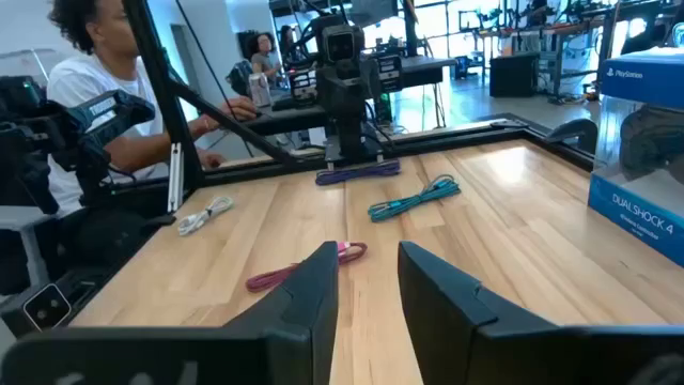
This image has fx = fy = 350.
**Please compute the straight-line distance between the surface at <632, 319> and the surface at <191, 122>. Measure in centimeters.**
~83.0 centimeters

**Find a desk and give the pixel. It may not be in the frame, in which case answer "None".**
<283, 219>

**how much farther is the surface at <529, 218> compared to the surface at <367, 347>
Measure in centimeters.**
~15.0 centimeters

